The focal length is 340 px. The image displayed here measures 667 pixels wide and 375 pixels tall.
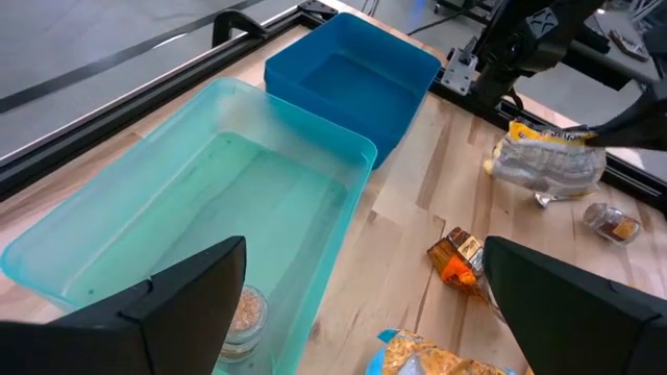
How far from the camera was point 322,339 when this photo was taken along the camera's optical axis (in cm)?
28.2

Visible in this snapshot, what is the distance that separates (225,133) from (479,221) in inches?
13.07

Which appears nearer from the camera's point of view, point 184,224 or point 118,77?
point 184,224

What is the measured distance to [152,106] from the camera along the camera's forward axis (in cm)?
38.1

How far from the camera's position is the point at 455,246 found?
13.69 inches

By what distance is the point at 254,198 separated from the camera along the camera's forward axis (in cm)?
35.1

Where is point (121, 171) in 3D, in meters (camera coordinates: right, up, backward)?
(-0.170, 0.015, -0.265)

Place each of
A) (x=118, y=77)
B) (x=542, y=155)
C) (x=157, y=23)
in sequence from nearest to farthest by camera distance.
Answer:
(x=542, y=155) → (x=118, y=77) → (x=157, y=23)

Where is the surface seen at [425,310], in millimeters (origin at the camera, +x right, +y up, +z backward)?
(87, -117, -327)

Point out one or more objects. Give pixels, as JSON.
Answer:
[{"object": "small jar", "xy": [243, 311]}]

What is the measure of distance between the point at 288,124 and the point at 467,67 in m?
0.46

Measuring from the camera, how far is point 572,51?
34.64 inches

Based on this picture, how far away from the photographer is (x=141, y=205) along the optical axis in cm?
30.8

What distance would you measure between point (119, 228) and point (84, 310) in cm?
26.8

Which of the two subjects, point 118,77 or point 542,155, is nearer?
point 542,155

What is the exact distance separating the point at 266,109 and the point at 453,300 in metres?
0.28

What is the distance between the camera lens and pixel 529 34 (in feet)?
1.58

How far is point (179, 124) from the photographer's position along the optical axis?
1.042 feet
